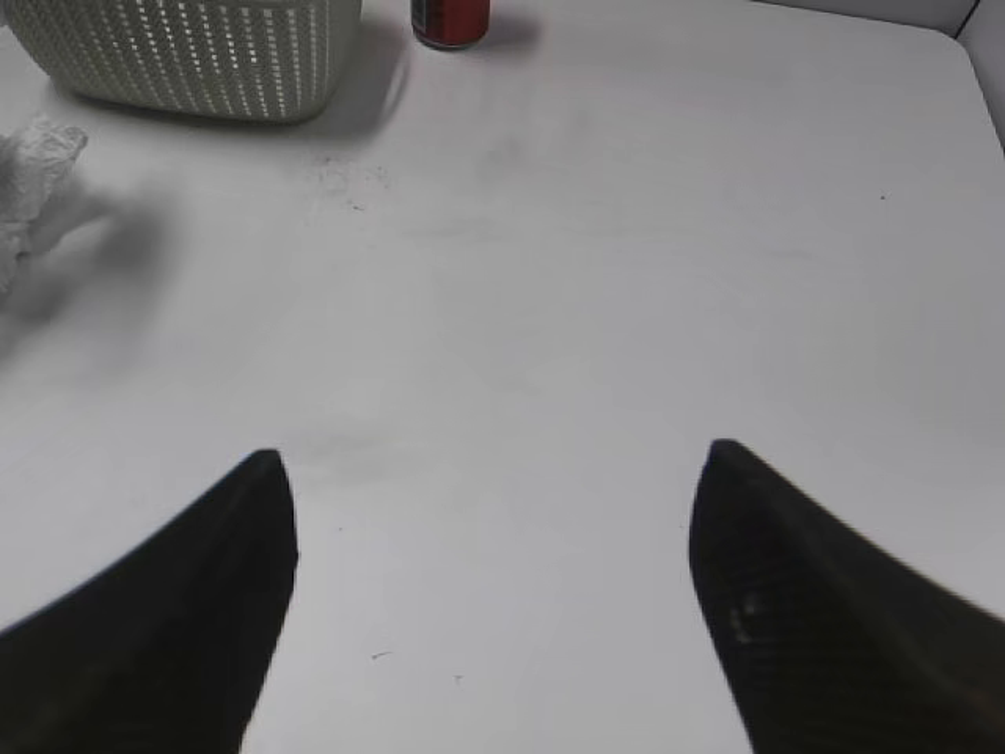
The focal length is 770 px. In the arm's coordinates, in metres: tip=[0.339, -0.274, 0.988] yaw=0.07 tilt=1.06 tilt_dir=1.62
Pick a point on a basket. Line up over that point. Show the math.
Basket: at (189, 63)
Going straight down, the gripper lands at: (478, 747)
Gap right in the picture ≈ -0.161 m
Gap up in the picture ≈ 0.337 m
Picture right, in the arm's axes = (cos(yaw), sin(yaw)) = (cos(0.07), sin(0.07)) = (0.998, 0.070)
Picture up, in the arm's axes = (-sin(yaw), cos(yaw)) = (-0.070, 0.998)
Move = gap right × picture right + gap up × picture up = -0.161 × (0.998, 0.070) + 0.337 × (-0.070, 0.998) = (-0.184, 0.325) m
New position = tip + move = (0.339, -0.274) + (-0.184, 0.325) = (0.155, 0.051) m
Distance to move = √((-0.184)² + 0.325²) = 0.373 m
Already lined up (within 0.02 m)? 0.373 ≥ 0.02, so no
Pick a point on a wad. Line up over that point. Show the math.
Wad: at (30, 181)
Going straight down, the gripper lands at: (478, 747)
Gap right in the picture ≈ -0.229 m
Gap up in the picture ≈ 0.260 m
Picture right, in the arm's axes = (cos(yaw), sin(yaw)) = (cos(0.07), sin(0.07)) = (0.998, 0.070)
Picture up, in the arm's axes = (-sin(yaw), cos(yaw)) = (-0.070, 0.998)
Move = gap right × picture right + gap up × picture up = -0.229 × (0.998, 0.070) + 0.260 × (-0.070, 0.998) = (-0.247, 0.243) m
New position = tip + move = (0.339, -0.274) + (-0.247, 0.243) = (0.092, -0.031) m
Distance to move = √((-0.247)² + 0.243²) = 0.346 m
Already lined up (within 0.02 m)? 0.346 ≥ 0.02, so no
